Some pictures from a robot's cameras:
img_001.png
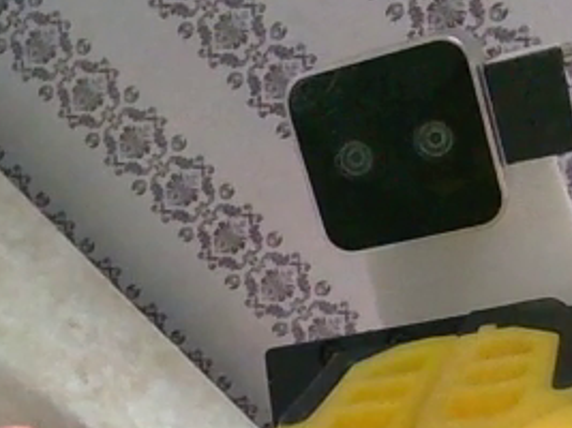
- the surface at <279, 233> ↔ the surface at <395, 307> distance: 54.4 centimeters
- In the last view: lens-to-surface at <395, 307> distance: 19.3 centimeters
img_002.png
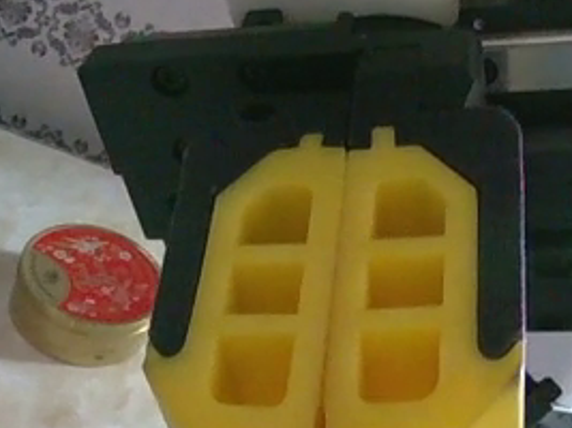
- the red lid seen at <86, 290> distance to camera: 55.5 centimeters
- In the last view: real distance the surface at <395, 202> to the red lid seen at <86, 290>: 45.9 centimeters
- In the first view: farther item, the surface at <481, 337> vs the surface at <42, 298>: The surface at <42, 298>
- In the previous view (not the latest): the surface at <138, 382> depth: 62.9 centimeters
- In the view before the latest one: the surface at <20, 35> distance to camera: 76.7 centimeters
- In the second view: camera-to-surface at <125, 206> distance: 70.4 centimeters
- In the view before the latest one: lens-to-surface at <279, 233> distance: 73.7 centimeters
